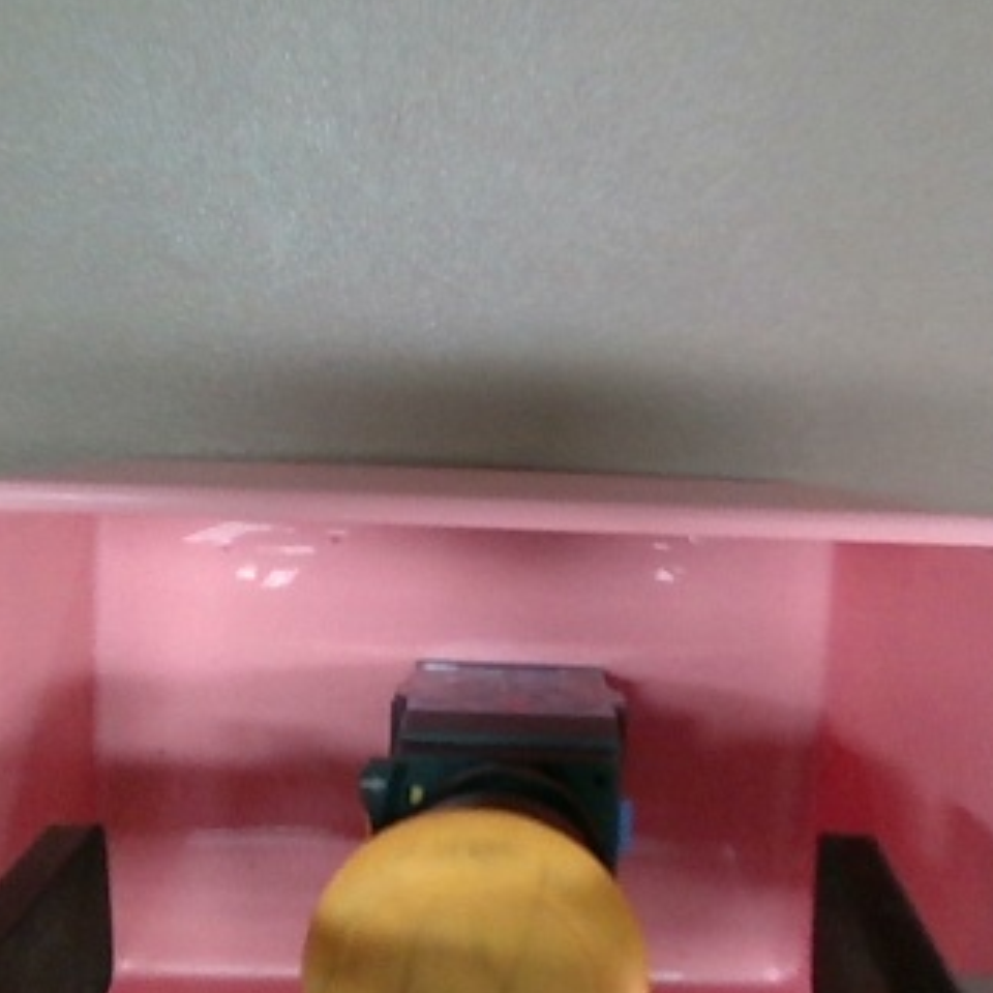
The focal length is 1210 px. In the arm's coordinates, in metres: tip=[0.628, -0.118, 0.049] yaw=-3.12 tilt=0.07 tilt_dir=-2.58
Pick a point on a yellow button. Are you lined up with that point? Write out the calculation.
Yellow button: pixel (476, 951)
Going straight down, the gripper lands at: (471, 863)
Gap right in the picture ≈ 0.000 m
Gap up in the picture ≈ 0.005 m, ignoring height (the point only appears below the landing spot because of the viewpoint)
Picture right, in the arm's axes = (cos(yaw), sin(yaw)) = (cos(-3.12), sin(-3.12)) = (-1.000, -0.022)
Picture up, in the arm's axes = (-sin(yaw), cos(yaw)) = (0.022, -1.000)
Move = gap right × picture right + gap up × picture up = 0.000 × (-1.000, -0.022) + 0.005 × (0.022, -1.000) = (0.000, -0.005) m
Target = tip + move = (0.628, -0.118) + (0.000, -0.005) = (0.628, -0.123) m
Length of the move = √(0.000² + (-0.005)²) = 0.005 m
Lined up (within 0.02 m)? 0.005 < 0.02, so yes
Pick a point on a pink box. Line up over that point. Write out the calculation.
Pink box: pixel (153, 653)
Going straight down, the gripper lands at: (471, 863)
Gap right in the picture ≈ -0.055 m
Gap up in the picture ≈ 0.018 m
Picture right, in the arm's axes = (cos(yaw), sin(yaw)) = (cos(-3.12), sin(-3.12)) = (-1.000, -0.022)
Picture up, in the arm's axes = (-sin(yaw), cos(yaw)) = (0.022, -1.000)
Move = gap right × picture right + gap up × picture up = -0.055 × (-1.000, -0.022) + 0.018 × (0.022, -1.000) = (0.055, -0.017) m
Target = tip + move = (0.628, -0.118) + (0.055, -0.017) = (0.683, -0.135) m
Length of the move = √(0.055² + (-0.017)²) = 0.058 m
Lined up already (within 0.02 m)? 0.058 ≥ 0.02, so no
